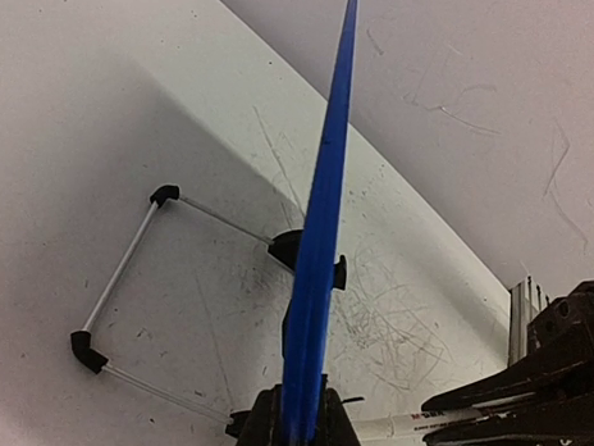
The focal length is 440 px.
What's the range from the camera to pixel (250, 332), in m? 0.301 m
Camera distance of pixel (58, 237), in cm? 24.9 cm
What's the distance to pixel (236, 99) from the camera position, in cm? 48.8 cm
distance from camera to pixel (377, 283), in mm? 430 mm
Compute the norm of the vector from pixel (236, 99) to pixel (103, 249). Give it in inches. 11.0 in
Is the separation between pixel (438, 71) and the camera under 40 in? Yes
